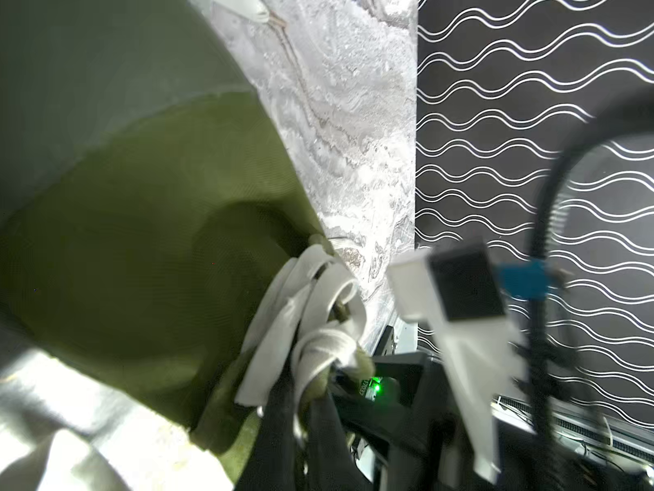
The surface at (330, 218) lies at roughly 233 millimetres from the camera.
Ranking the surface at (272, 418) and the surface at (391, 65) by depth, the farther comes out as the surface at (391, 65).
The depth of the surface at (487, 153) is 451 millimetres.
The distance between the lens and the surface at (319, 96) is 193 millimetres.
